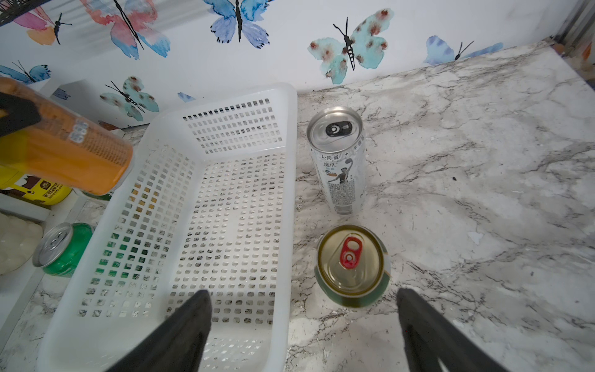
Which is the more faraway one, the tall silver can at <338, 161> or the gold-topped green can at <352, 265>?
The tall silver can is the more distant one.

